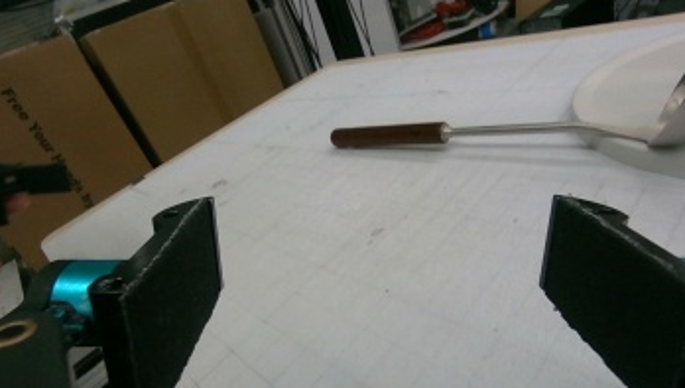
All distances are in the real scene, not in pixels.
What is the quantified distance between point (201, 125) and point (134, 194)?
5.231ft

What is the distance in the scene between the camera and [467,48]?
552mm

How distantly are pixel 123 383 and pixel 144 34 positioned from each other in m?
2.068

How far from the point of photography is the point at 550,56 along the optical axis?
1.404ft

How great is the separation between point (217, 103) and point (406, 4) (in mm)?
1767

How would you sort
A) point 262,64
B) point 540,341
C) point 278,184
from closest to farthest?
point 540,341
point 278,184
point 262,64

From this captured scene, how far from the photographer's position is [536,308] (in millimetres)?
184

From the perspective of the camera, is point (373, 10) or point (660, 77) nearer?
point (660, 77)

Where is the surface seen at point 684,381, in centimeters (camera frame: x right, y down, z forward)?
(5.0, 2.8, 6.3)

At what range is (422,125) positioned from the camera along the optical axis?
0.341 meters

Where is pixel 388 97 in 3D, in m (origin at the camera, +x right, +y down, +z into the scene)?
(0.053, -0.111, 0.498)

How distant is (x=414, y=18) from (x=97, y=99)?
2.235 metres

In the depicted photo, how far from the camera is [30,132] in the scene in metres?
1.651

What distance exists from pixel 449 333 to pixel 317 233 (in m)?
0.133

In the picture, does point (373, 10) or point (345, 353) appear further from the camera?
point (373, 10)

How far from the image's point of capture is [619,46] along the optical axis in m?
0.389

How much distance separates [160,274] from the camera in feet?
0.235

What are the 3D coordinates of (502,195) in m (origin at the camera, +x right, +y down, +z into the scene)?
(0.097, 0.001, 0.261)

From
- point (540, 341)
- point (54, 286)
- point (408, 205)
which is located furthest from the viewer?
point (408, 205)

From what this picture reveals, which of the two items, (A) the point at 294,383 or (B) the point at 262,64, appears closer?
(A) the point at 294,383

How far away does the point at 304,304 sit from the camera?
0.240 m

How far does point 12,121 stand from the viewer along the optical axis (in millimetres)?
1613

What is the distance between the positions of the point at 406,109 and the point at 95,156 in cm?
175.5
